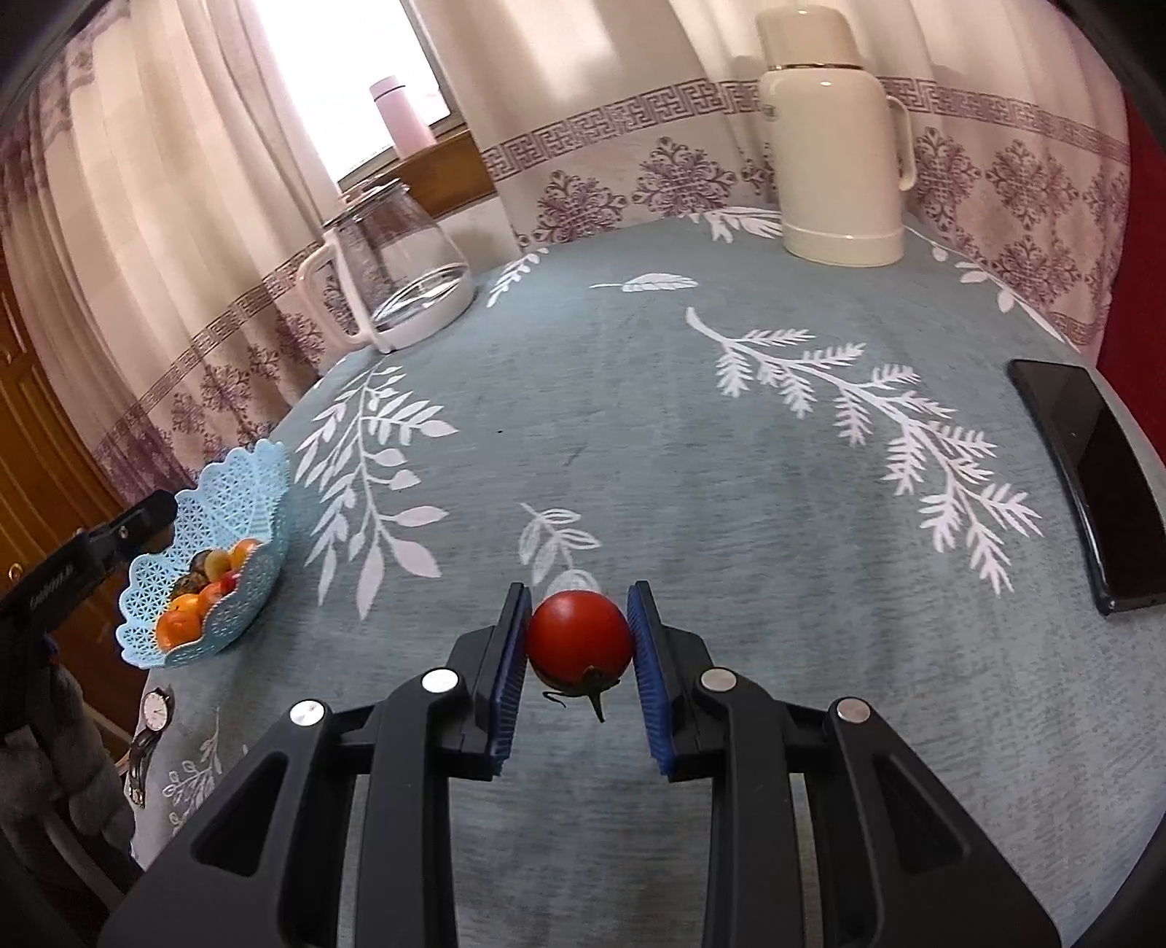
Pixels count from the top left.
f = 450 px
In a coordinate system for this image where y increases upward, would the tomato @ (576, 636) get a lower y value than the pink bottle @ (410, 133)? Yes
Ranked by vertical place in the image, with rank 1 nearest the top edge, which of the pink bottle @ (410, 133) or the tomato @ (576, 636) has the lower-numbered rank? The pink bottle
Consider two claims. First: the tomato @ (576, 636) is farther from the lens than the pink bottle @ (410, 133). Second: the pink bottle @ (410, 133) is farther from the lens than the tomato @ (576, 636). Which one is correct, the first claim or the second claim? The second claim
